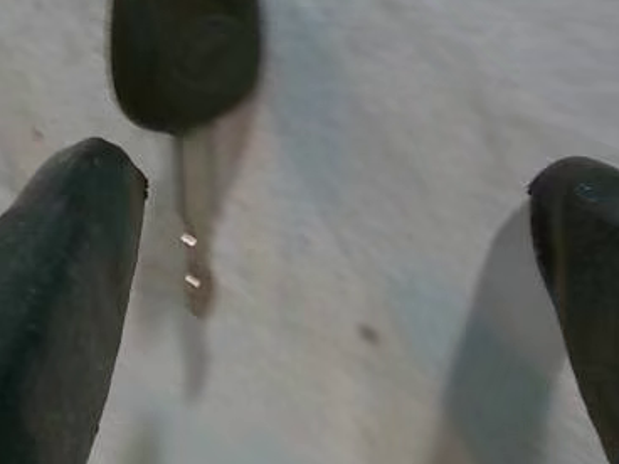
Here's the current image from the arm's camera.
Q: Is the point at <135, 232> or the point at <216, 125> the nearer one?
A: The point at <135, 232>
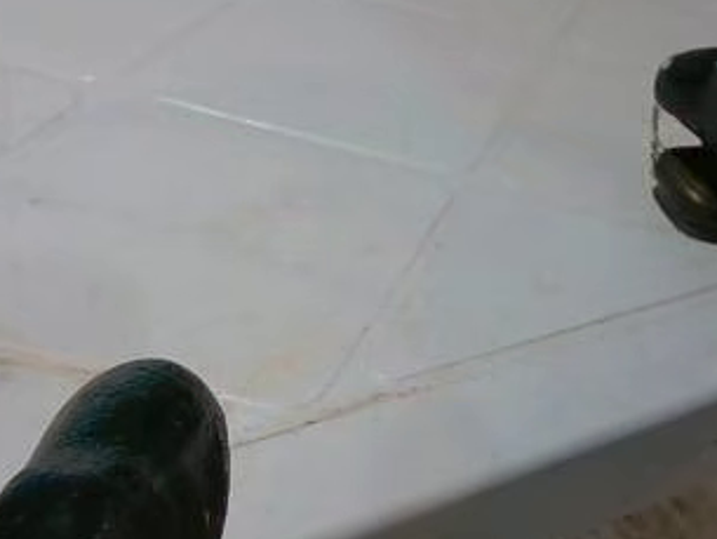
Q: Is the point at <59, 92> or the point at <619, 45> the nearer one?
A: The point at <59, 92>
